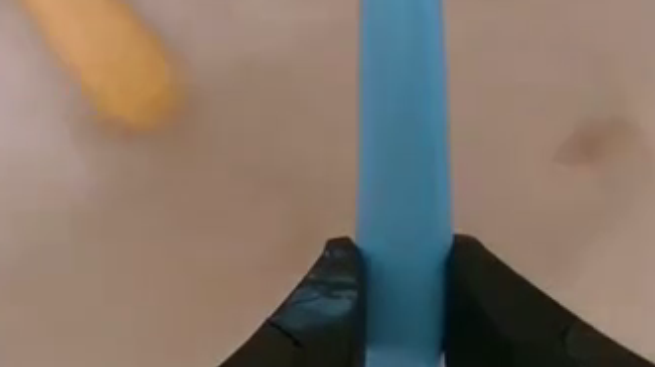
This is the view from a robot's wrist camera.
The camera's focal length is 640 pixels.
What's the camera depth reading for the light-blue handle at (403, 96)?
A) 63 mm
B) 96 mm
B
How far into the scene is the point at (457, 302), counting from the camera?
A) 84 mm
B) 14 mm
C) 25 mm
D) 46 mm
A
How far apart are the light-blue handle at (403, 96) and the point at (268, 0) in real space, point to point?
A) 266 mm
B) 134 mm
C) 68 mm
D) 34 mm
C
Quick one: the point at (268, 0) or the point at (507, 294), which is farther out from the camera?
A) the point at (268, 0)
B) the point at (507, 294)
A
